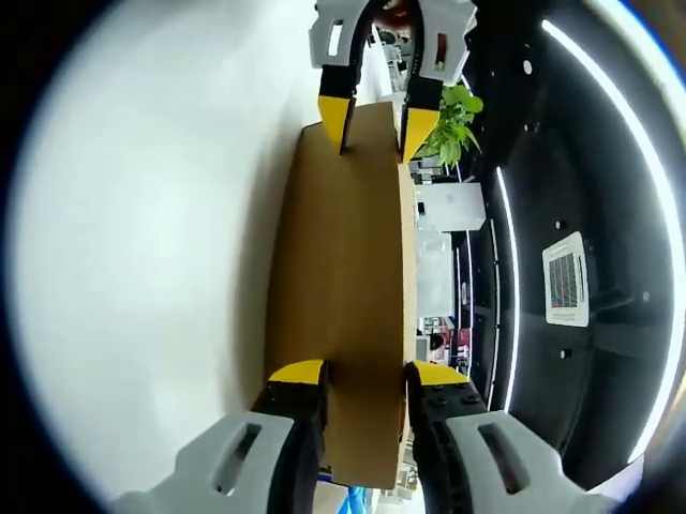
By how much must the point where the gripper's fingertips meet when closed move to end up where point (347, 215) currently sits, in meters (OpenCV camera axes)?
(-0.018, -0.084, 0.010)

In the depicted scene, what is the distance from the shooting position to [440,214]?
542.8cm

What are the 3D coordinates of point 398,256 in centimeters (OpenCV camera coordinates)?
(2.1, -0.3, 11.9)

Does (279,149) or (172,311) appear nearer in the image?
(172,311)

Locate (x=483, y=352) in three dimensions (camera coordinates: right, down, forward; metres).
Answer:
(3.184, 2.326, 4.814)

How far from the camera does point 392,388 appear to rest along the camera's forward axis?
0.097m

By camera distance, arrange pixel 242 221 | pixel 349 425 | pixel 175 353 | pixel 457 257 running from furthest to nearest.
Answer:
1. pixel 457 257
2. pixel 242 221
3. pixel 349 425
4. pixel 175 353

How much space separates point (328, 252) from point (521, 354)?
424.1cm

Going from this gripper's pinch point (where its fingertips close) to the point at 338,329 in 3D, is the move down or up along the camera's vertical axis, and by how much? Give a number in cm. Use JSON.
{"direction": "up", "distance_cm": 2.0}

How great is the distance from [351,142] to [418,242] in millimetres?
1055

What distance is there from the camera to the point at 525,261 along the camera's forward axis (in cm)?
295.1

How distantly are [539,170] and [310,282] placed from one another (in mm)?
3519

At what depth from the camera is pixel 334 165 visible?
156 mm

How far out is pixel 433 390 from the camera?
7.5 centimetres

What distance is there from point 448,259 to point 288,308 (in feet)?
3.766

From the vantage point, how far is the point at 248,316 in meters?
0.126

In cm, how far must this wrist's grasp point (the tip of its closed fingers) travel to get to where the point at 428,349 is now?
245.5

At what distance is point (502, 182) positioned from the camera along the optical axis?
3.499 meters

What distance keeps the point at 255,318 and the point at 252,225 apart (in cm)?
6.0

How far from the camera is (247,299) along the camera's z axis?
126 millimetres

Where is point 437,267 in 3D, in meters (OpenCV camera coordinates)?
(0.413, 0.027, 1.142)

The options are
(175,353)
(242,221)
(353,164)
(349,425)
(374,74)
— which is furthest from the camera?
(374,74)

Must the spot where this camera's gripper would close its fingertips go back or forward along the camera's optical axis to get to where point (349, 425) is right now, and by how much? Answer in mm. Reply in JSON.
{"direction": "back", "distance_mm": 33}

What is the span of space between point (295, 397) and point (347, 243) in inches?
3.44

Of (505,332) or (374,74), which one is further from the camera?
(505,332)

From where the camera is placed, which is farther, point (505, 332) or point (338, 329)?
point (505, 332)

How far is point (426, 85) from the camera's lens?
105mm
